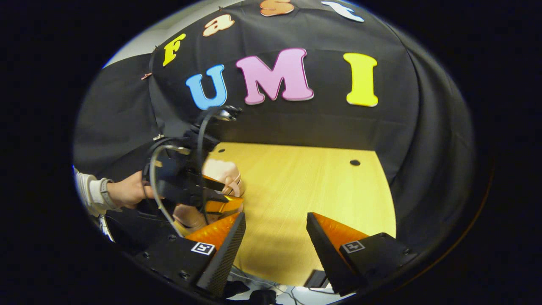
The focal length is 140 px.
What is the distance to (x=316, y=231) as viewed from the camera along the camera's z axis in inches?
4.19

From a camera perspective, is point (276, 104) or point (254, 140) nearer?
point (276, 104)

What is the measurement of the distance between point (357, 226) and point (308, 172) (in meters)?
0.336

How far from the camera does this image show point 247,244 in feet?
1.039

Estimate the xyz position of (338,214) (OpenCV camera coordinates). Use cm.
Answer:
(21.3, 21.2, 35.9)

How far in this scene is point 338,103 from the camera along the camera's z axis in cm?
53.0

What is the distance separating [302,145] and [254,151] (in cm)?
29.3

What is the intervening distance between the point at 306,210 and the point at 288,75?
2.079ft

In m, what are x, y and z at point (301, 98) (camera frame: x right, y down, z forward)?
(0.141, -0.313, 0.575)

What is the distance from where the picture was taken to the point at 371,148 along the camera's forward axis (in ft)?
2.000

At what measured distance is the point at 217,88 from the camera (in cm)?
65.9

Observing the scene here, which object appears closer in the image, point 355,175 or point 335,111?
point 355,175

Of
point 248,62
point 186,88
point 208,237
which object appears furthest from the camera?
point 186,88

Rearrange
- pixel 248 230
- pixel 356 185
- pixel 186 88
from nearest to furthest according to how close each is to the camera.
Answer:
pixel 248 230 → pixel 356 185 → pixel 186 88

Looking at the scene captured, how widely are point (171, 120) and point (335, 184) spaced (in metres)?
1.221

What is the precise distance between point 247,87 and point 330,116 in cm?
45.3

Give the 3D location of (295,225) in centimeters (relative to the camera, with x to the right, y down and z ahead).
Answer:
(7.3, 24.0, 35.9)

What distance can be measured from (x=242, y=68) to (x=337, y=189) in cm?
76.9

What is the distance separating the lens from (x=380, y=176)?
0.448 m

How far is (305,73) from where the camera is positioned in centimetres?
48.2

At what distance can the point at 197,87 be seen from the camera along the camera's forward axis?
677 mm

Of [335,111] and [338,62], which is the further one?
[335,111]

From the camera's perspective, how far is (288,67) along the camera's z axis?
1.591 ft
